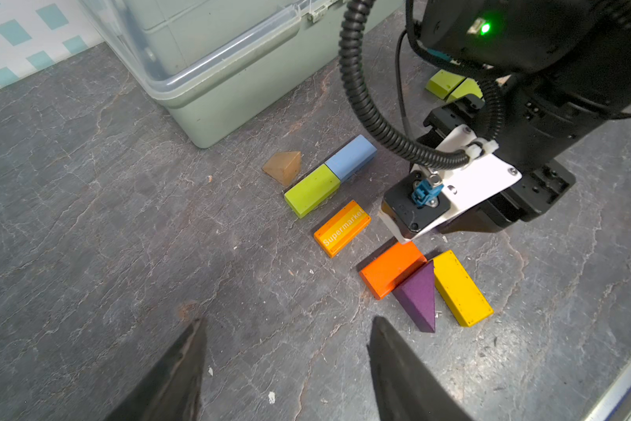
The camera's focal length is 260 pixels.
- the yellow block at x=469, y=306 real width: 3.3 centimeters
